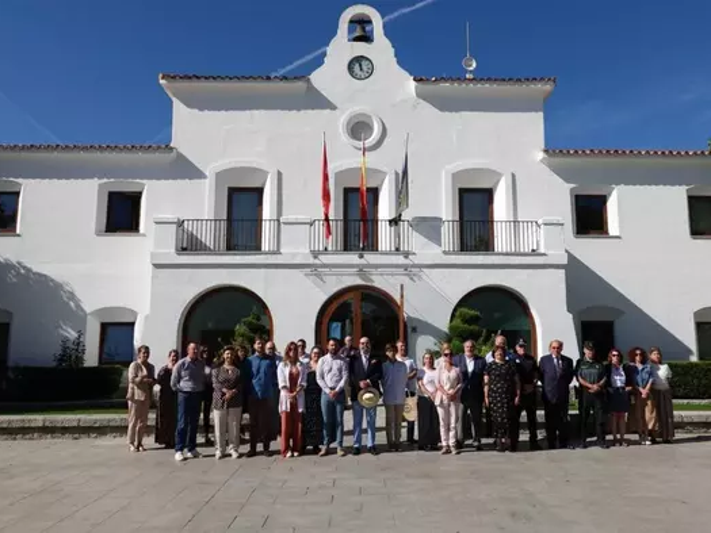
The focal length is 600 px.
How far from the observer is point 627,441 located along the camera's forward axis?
10118mm

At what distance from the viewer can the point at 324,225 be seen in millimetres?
16490

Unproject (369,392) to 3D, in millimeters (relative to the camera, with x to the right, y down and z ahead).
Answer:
(214, 1980, 9397)

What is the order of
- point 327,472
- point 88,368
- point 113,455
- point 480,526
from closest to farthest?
1. point 480,526
2. point 327,472
3. point 113,455
4. point 88,368

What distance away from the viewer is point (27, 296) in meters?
16.8

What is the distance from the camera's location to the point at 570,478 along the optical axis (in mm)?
7358

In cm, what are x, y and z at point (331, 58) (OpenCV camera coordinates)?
(-72, -618, 1789)

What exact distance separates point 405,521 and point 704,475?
4.38 metres

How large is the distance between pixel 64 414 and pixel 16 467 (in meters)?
3.61

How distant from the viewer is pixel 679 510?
582cm

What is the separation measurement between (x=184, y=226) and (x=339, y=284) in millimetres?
4745

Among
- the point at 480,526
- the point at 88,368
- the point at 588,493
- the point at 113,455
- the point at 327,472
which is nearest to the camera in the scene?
the point at 480,526

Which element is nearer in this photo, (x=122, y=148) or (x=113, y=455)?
(x=113, y=455)

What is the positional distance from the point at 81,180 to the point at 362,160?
26.3ft

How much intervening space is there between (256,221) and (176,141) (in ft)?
11.0

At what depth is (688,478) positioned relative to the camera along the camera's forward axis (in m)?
7.28

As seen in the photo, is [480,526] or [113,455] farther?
[113,455]

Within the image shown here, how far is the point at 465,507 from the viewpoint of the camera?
597 cm

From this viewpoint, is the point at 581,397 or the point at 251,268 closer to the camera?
the point at 581,397

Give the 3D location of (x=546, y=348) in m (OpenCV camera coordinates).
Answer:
(4.88, 2.09, 15.19)

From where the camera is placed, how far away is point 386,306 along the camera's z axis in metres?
15.6

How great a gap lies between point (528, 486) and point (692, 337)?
40.0 ft

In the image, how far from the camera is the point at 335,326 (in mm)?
15588
